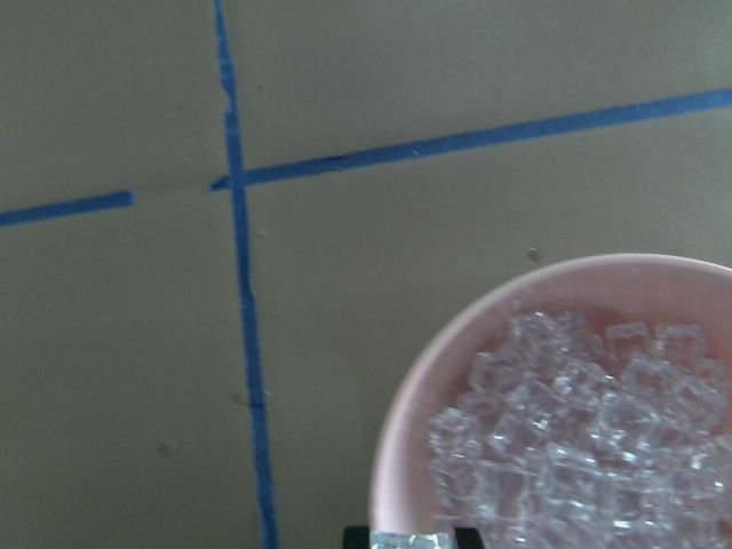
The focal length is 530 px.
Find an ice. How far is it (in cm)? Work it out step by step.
Location: (679, 343)
Endpoints: (679, 324), (679, 365)
Span in the image = 365 - 324 = 41 px
True span ≈ 1.9 cm
Depth = focal length * true span / span in the image = 530 * 1.9 / 41 = 24.6 cm
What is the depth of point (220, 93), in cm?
34.4
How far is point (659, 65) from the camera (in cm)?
30.4
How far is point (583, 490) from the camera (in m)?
0.236
